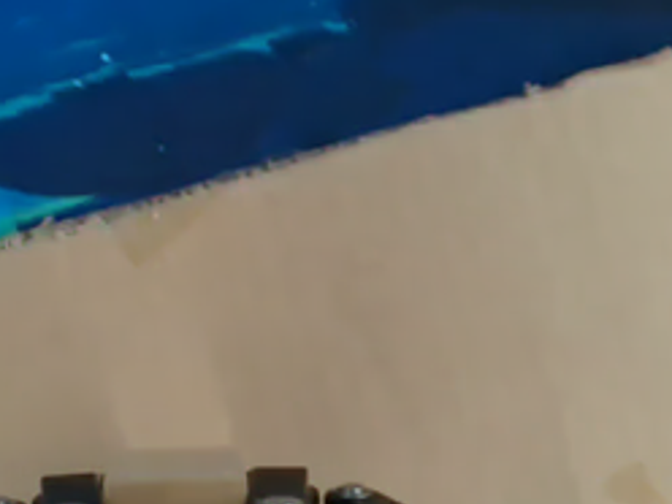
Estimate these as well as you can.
What's the camera depth reading for the spot at x=505, y=63? That's 12.8 inches.
What's the camera depth reading for the spot at x=199, y=245? Around 12.4 inches.
what is distance between the spot at x=605, y=407 and the spot at x=158, y=144 I get 5.3 inches.
how far away is the spot at x=31, y=337 from the camera in this shot It's 12.1 inches away.
What's the distance from my viewpoint to the spot at x=657, y=96? About 13.0 inches from the camera.
Could you estimate how far the spot at x=88, y=299 is from the camera? Looks like 12.2 inches.
Please compute the straight-line distance between the spot at x=88, y=299 and the spot at x=31, y=337. My estimate is 0.7 inches.
What is the distance between the spot at x=657, y=96 and the spot at x=505, y=63, measured point to point? That's roughly 1.6 inches.
